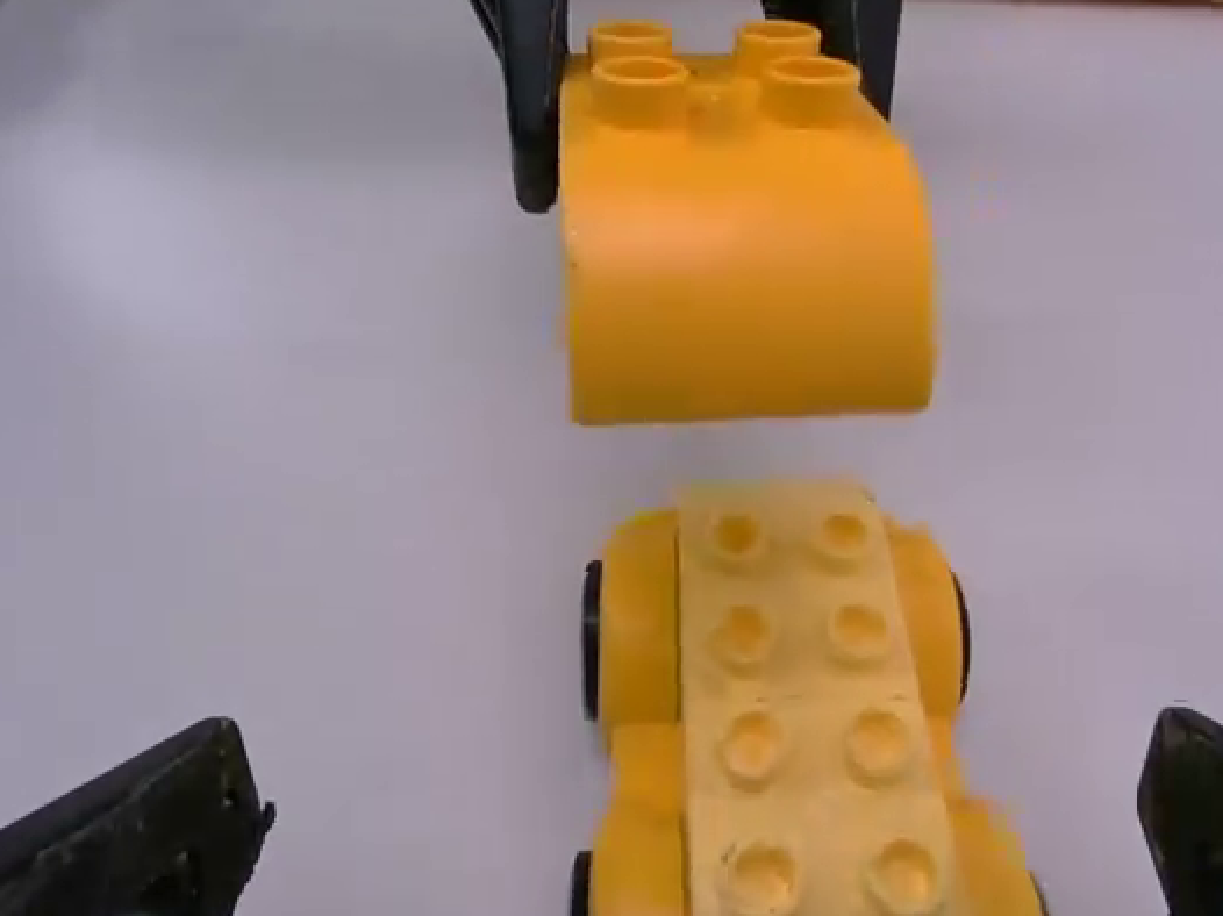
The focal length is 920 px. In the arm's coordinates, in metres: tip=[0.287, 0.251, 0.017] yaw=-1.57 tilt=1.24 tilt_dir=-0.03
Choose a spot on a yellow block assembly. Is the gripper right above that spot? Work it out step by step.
Yellow block assembly: pixel (745, 215)
Going straight down, the gripper lands at: (691, 835)
Gap right in the picture ≈ 0.001 m
Gap up in the picture ≈ 0.025 m
Picture right, in the arm's axes = (cos(yaw), sin(yaw)) = (cos(-1.57), sin(-1.57)) = (0.001, -1.000)
Picture up, in the arm's axes = (-sin(yaw), cos(yaw)) = (1.000, 0.001)
Move = gap right * picture right + gap up * picture up = 0.001 * (0.001, -1.000) + 0.025 * (1.000, 0.001) = (0.025, -0.001) m
New position = tip + move = (0.287, 0.251) + (0.025, -0.001) = (0.312, 0.250) m
Distance to move = sqrt(0.025^2 + (-0.001)^2) = 0.025 m
Lined up (within 0.02 m)? 0.025 >= 0.02, so no
